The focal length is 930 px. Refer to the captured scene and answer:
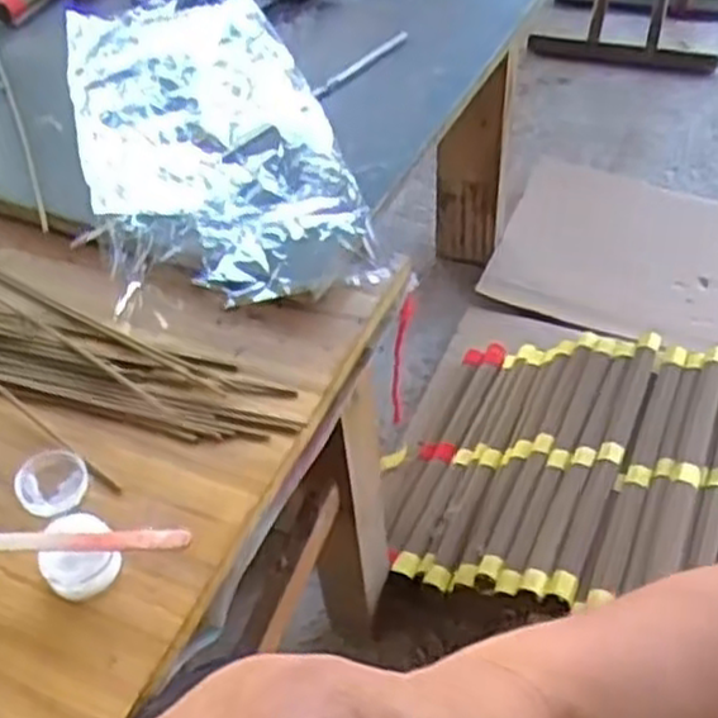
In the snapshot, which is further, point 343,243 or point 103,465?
point 343,243

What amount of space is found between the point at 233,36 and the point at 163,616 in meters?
0.498

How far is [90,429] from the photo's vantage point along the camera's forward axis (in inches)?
20.36

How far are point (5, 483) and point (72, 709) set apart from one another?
0.460 feet

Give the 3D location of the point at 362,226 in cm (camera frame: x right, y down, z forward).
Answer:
(0.2, -8.5, 59.7)

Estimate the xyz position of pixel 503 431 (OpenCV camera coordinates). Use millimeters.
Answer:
(155, 78, 1004)

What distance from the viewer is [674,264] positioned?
1175 mm

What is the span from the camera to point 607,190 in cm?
129.2

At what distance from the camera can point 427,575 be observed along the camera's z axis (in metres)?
0.846

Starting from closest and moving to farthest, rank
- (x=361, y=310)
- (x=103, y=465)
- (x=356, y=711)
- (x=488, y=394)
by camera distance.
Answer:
(x=356, y=711) → (x=103, y=465) → (x=361, y=310) → (x=488, y=394)

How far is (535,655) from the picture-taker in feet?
0.724

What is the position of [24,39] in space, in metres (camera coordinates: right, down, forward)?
(-0.292, -0.278, 0.808)

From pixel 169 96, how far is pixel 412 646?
0.549m

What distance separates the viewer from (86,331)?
56.9cm

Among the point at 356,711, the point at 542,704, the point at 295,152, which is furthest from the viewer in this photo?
the point at 295,152

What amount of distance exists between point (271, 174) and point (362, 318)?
0.130 m

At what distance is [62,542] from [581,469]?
52.2 centimetres

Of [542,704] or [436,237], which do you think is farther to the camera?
[436,237]

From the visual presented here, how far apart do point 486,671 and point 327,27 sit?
0.703 metres

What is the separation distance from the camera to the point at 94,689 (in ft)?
1.363

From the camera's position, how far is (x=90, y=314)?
58.3 centimetres

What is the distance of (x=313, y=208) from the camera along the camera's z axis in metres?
0.610

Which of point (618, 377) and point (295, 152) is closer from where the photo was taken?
point (295, 152)
